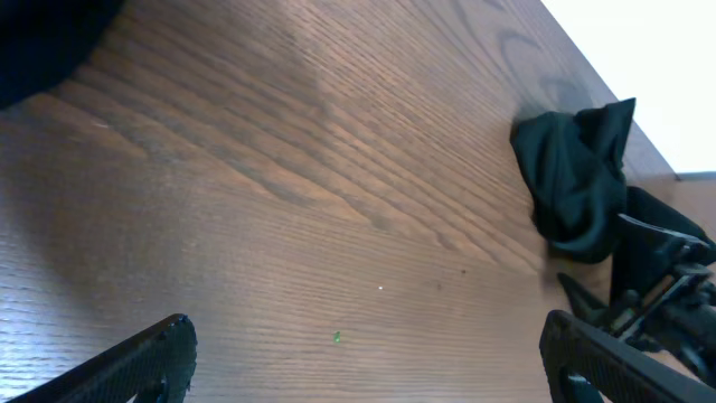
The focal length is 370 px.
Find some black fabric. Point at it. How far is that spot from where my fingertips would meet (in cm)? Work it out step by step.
Where the fingertips would meet: at (357, 330), depth ~ 9.5 cm
Black fabric: at (567, 146), depth ~ 44.3 cm
Ahead = object depth - fingertip depth = 44.3 - 9.5 = 34.8 cm
Right of the fingertips ~ 25.5 cm
Down from the fingertips ~ -10.2 cm
Distance = sqrt(ahead**2 + right**2 + down**2) = sqrt(34.8**2 + 25.5**2 + (-10.2)**2) = 44.3 cm
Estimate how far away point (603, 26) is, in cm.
49.6
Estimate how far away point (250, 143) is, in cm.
22.8
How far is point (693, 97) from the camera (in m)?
0.612
